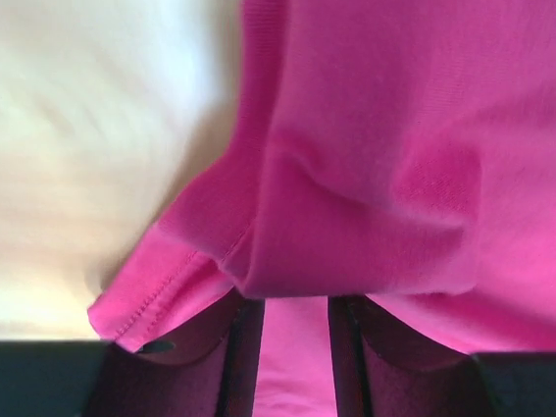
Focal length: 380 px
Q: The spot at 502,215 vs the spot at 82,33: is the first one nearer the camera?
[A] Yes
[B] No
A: B
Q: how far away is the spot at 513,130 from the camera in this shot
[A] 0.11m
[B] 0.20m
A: A
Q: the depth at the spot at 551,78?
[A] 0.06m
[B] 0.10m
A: B
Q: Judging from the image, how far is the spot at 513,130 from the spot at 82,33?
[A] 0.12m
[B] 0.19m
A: A
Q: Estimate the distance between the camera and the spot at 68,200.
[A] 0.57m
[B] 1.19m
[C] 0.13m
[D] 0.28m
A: C
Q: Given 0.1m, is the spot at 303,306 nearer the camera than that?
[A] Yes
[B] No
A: B
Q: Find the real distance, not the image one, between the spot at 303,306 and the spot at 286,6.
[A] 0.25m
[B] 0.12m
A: B
